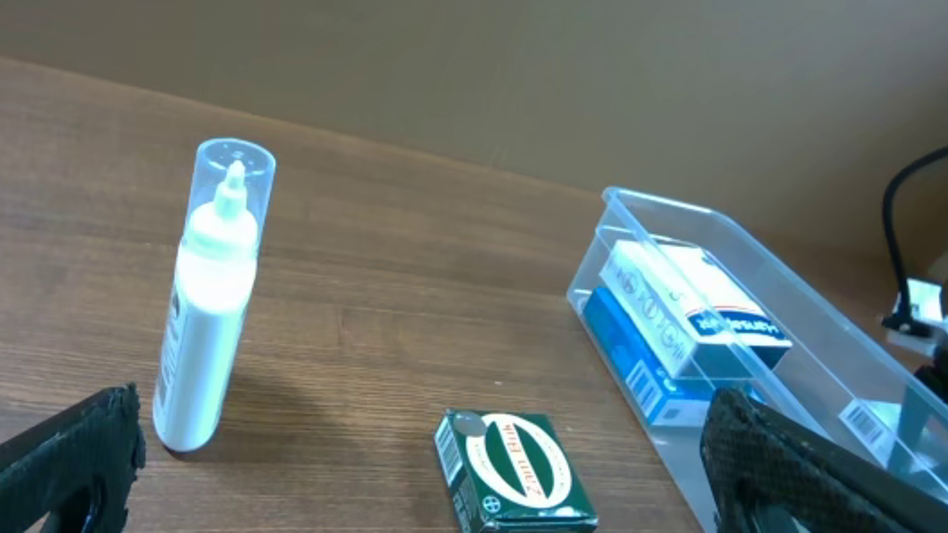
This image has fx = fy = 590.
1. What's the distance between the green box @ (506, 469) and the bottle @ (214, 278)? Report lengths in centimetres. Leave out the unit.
16.6
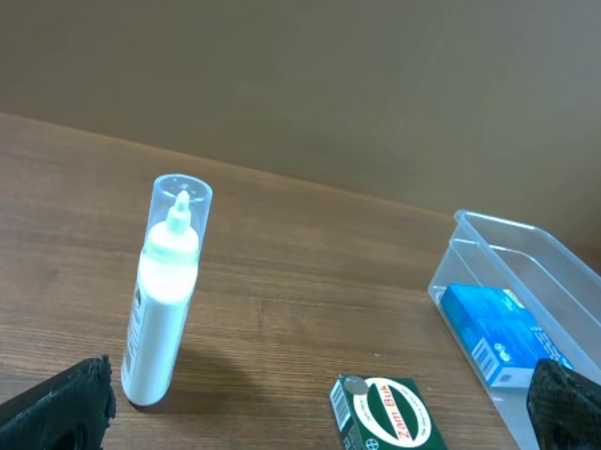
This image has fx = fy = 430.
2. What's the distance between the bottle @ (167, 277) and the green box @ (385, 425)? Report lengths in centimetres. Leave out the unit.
16.7
